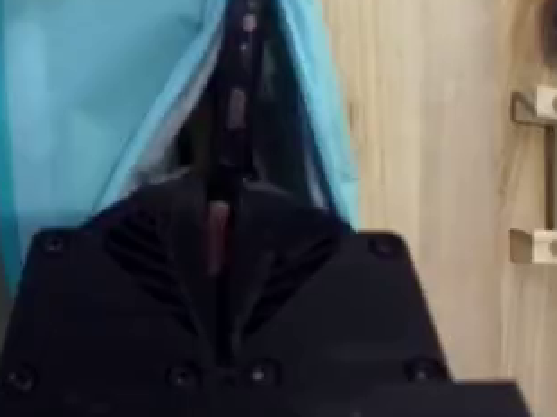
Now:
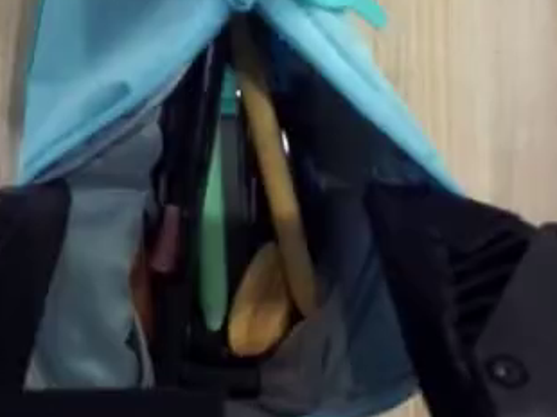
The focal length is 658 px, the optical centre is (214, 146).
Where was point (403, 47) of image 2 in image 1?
[332, 2]
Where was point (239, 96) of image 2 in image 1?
moved
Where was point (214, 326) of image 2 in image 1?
moved
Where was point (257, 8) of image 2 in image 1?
moved
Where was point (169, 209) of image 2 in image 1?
moved
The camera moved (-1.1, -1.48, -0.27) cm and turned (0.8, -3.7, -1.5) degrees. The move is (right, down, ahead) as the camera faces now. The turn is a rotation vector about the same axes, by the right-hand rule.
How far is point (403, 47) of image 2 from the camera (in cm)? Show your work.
Match in image 1: (332, 2)
Lens distortion: small
With the camera's turn undone = (332, 2) rotated by (-0.8, 3.7, 1.5) degrees = (380, 13)
Parallax in y = 13 - 47 = -34 px
Pixels from centre = 13 - 146 = -133 px
Depth = (focal length · move down - pixels from centre · move ahead) / parallax = (658 · (-1.48) - (-133) · (-0.27)) / (-34) = (-973.84 - 35.91) / (-34) = -1009.75 / (-34) = 29.7 cm
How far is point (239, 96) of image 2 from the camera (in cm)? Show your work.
Match in image 1: it moved, so can't triangulate
Estimated depth ≈ 22.4 cm
